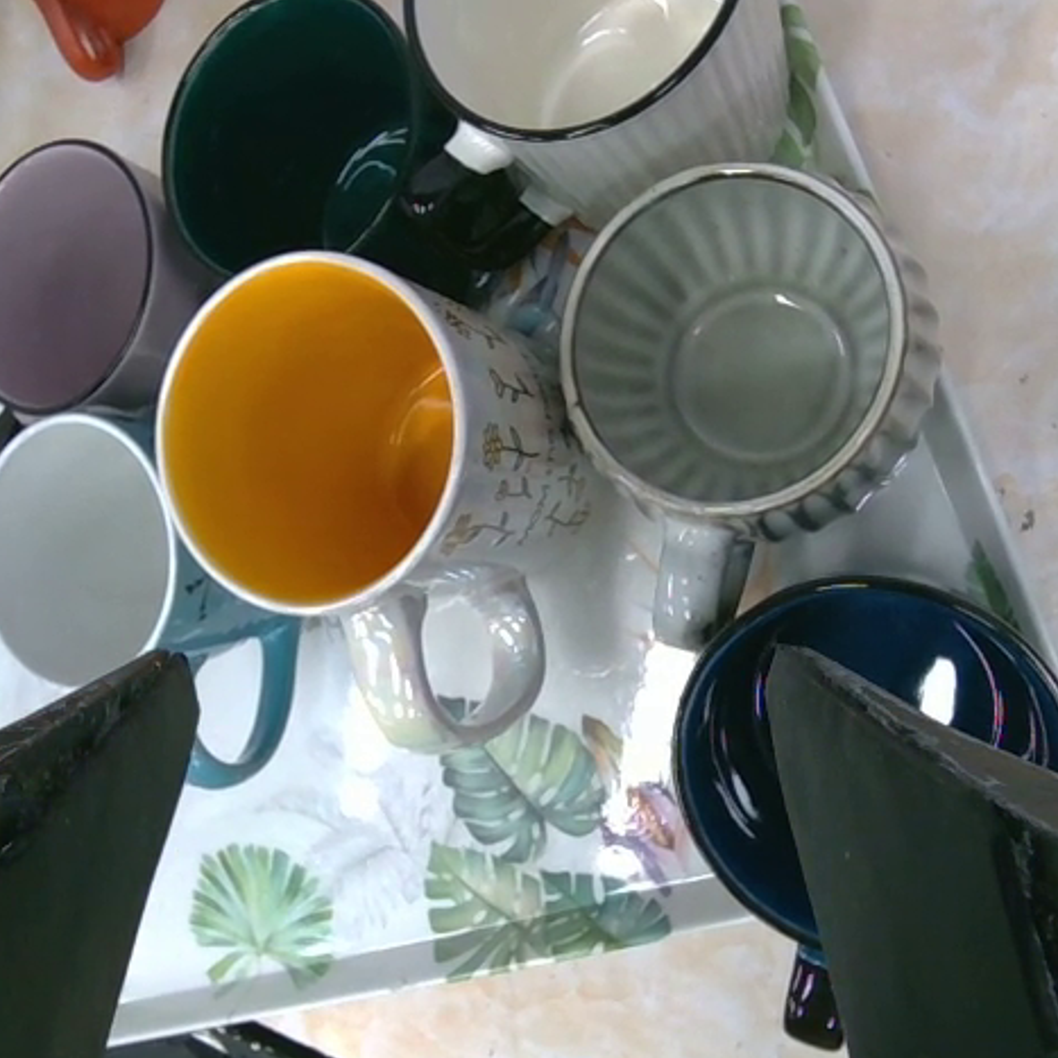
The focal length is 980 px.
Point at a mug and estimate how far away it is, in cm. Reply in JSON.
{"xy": [748, 354], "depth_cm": 30.9}
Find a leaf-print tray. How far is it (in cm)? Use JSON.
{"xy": [381, 871], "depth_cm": 36.8}
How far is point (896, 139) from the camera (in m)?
0.30
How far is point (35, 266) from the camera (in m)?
0.33
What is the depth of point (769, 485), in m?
0.30
